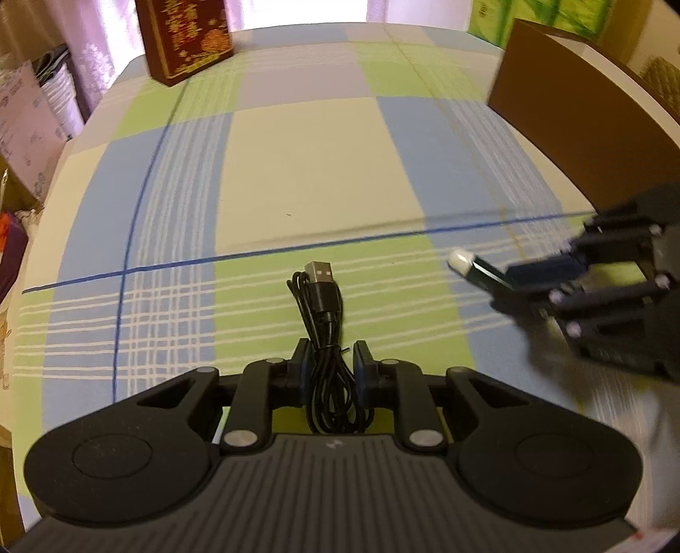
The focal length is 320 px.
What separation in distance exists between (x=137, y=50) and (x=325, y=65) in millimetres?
1178

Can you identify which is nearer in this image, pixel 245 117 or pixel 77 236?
pixel 77 236

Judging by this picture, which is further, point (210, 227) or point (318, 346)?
point (210, 227)

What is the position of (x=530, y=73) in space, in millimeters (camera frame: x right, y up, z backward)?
(198, 198, -227)

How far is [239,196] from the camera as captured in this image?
223 mm

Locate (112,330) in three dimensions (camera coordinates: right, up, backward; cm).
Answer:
(-14.6, -4.0, -16.9)

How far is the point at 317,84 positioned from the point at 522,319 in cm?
30.2

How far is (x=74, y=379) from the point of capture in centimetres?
14.9

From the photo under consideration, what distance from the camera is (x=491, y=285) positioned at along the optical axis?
186mm

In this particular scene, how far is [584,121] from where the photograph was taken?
7.94 inches

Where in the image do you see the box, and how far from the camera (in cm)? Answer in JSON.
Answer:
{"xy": [582, 128], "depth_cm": 20.7}

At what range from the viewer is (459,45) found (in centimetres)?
40.5

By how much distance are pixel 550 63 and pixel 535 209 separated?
151 millimetres

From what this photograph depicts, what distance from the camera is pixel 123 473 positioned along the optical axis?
1.64 inches

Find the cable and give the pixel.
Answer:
(324, 340)

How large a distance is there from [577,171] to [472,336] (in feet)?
0.729

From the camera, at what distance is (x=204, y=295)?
185mm

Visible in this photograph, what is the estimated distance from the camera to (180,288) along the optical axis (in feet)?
0.613

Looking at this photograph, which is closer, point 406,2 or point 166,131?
point 166,131
